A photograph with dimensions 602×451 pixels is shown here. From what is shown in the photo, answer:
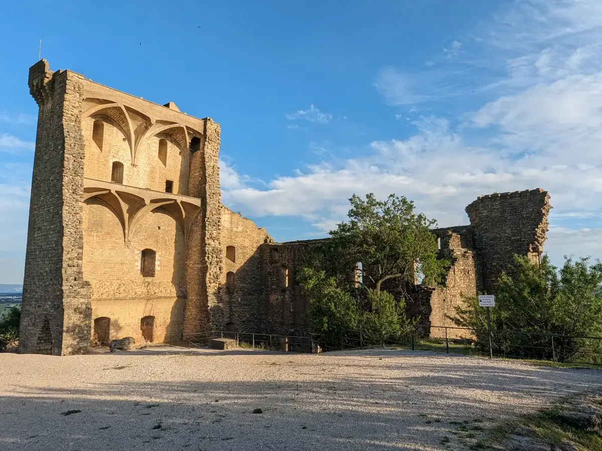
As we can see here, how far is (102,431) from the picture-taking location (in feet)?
22.0

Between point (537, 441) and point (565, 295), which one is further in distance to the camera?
point (565, 295)

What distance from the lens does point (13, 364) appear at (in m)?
13.8

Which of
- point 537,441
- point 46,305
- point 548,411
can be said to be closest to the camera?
point 537,441

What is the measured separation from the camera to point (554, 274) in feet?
42.4

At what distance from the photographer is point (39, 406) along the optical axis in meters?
8.45

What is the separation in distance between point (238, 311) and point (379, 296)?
949 cm

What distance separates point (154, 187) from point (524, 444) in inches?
789

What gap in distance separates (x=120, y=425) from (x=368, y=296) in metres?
12.6

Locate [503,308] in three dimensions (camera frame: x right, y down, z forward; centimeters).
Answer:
(651, 267, 1356)

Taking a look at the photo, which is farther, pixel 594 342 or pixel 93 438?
pixel 594 342

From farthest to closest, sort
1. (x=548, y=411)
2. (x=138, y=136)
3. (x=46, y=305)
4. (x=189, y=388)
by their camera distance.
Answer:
(x=138, y=136)
(x=46, y=305)
(x=189, y=388)
(x=548, y=411)

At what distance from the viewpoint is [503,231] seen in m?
21.1

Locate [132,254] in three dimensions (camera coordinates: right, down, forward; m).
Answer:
(-8.12, 1.41, 20.30)

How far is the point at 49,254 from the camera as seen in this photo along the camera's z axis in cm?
1722

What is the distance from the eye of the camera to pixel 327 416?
6.96 m

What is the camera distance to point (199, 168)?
2323 cm

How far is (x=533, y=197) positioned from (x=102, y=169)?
20.6 metres

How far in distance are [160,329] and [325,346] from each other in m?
8.94

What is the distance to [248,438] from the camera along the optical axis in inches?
241

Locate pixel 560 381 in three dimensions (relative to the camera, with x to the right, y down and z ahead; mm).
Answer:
(5601, 3371, 9102)

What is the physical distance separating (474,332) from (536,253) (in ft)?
28.4

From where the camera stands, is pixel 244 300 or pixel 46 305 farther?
pixel 244 300
